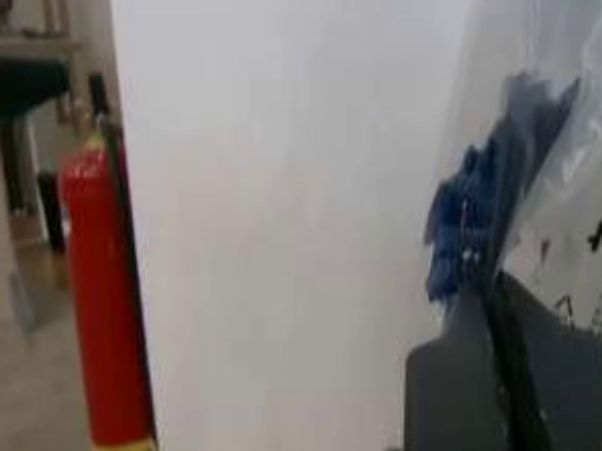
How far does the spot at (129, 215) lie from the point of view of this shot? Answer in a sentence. It's 40.4 inches away.
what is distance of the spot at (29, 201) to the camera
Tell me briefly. Around 113.3 inches.
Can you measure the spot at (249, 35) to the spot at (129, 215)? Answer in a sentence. I get 14.1 inches.
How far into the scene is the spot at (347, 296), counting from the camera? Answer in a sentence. It's 27.5 inches away.
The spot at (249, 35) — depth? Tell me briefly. Approximately 29.9 inches.
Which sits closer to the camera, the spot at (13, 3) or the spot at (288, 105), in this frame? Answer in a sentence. The closer one is the spot at (288, 105).
